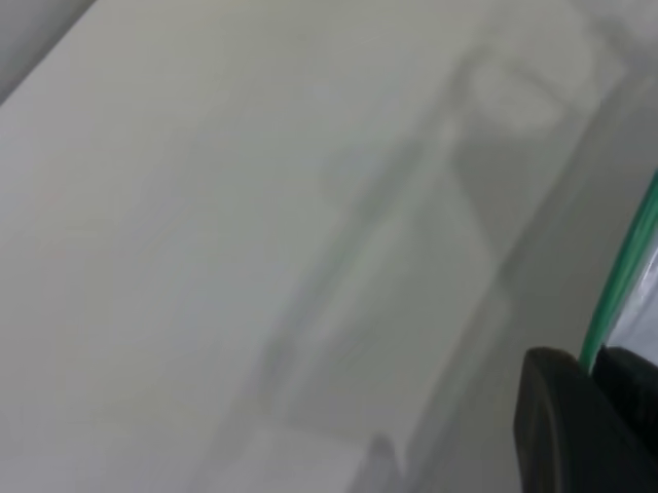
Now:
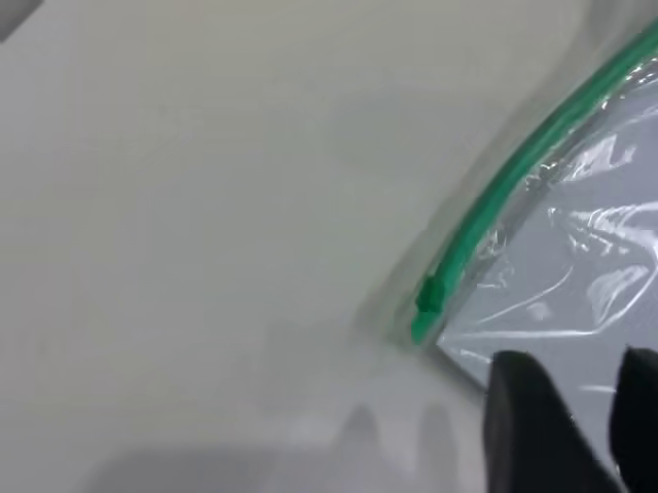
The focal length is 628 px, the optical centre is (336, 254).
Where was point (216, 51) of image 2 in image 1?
[117, 214]
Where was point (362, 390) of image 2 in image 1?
out of view
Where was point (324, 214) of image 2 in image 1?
[232, 378]
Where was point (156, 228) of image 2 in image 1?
[54, 416]
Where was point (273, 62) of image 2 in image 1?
[176, 219]
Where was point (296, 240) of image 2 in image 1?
[203, 411]
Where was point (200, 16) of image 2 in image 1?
[101, 179]
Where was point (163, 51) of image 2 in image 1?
[62, 221]
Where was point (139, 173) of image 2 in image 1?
[36, 355]
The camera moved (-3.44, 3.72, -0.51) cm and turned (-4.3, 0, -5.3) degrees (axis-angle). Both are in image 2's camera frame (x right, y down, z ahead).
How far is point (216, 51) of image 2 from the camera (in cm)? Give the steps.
In image 1: (117, 214)
Lens distortion: small
Corrected for the turn = (117, 214) rotated by (4.3, 0, 5.3) degrees = (122, 146)
Shift in y = 146 - 51 = 95 px
Pixels from centre = 146 - 254 = -108 px
Depth = (focal length * move down - pixels from centre * move ahead) / shift = (628 * 3.72 - (-108) * (-0.51)) / 95 = (2336.16 - 55.08) / 95 = 2281.08 / 95 = 24.0 cm
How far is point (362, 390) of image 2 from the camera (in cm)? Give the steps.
In image 1: out of view, so can't triangulate
Estimated depth ~ 20.4 cm
